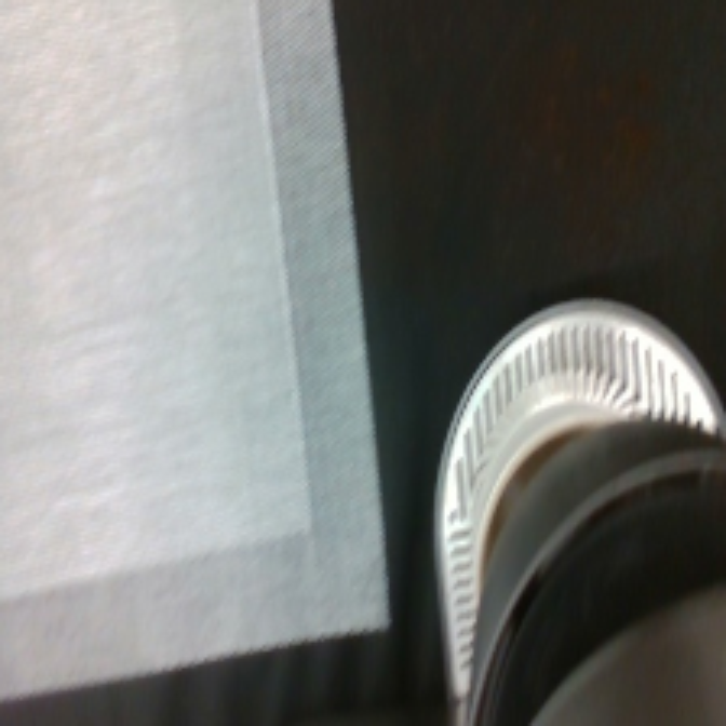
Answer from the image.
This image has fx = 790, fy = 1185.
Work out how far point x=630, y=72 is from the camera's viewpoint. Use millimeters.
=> approximately 413 mm
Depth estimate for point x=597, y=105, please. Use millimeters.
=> approximately 417 mm
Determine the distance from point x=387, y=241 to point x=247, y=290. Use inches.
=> approximately 3.2 in
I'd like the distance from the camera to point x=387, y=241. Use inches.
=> approximately 17.2 in
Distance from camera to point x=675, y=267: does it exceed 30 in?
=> no
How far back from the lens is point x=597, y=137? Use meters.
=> approximately 0.417 m
